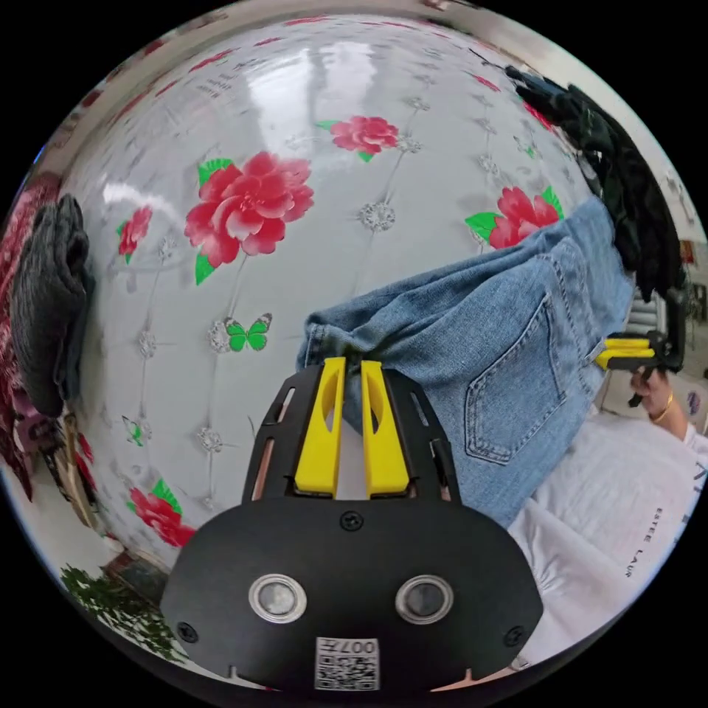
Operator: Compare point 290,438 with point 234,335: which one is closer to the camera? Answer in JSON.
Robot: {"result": "point 290,438"}
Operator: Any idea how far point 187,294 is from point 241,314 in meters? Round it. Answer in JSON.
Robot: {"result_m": 0.06}
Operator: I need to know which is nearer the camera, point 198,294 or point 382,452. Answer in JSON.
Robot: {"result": "point 382,452"}
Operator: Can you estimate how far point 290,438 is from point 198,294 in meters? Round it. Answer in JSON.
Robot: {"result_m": 0.17}
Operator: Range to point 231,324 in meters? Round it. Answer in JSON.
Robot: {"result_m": 0.16}
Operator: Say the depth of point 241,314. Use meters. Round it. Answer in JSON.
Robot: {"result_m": 0.16}
